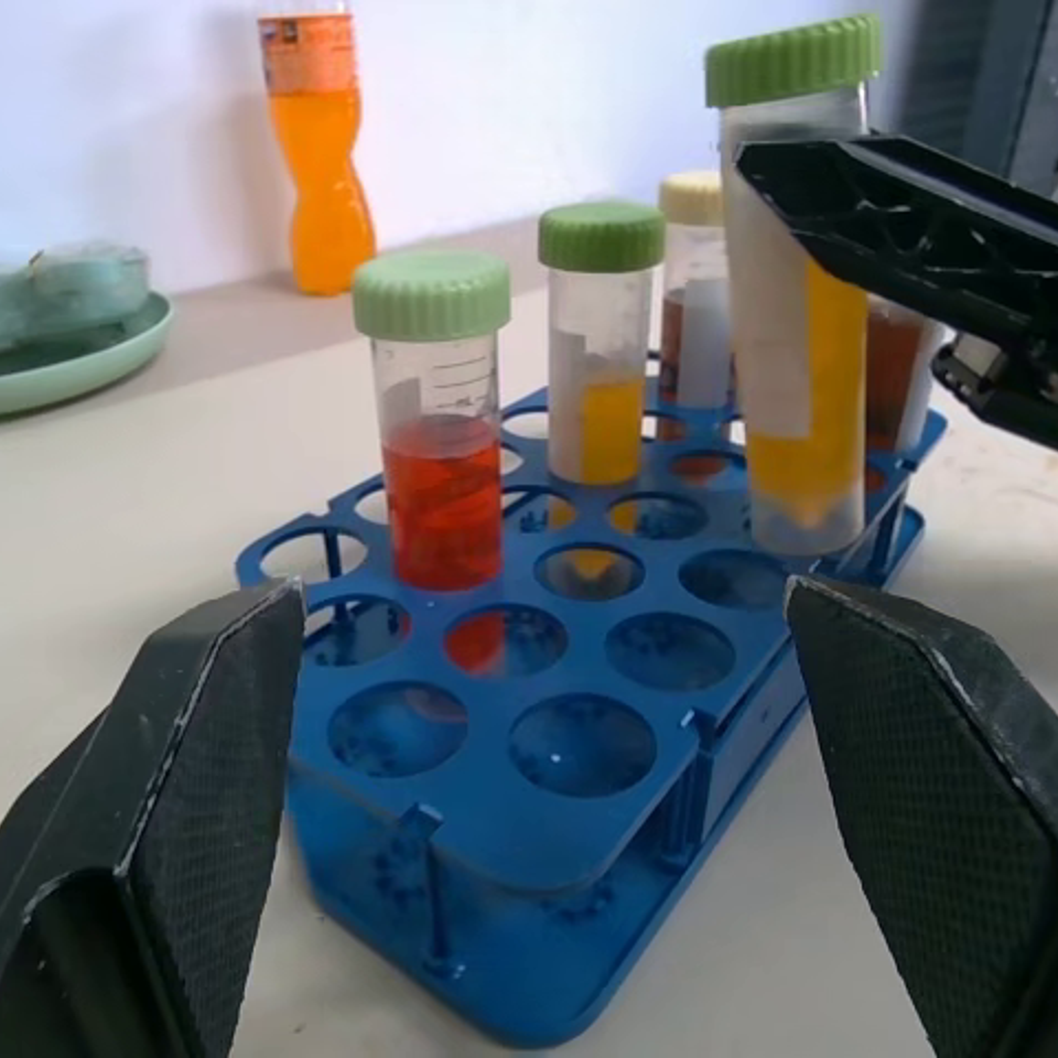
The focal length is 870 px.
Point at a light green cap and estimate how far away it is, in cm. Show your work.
Pixel: (594, 236)
Opposite edges: (538, 238), (664, 238)
Span in the image = 664 - 538 = 126 px
Physical span: about 3.3 cm
Depth = focal length * physical span / span in the image = 870 * 3.3 / 126 = 22.8 cm
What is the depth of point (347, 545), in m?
0.285
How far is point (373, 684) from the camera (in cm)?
18.1
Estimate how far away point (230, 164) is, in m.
0.639
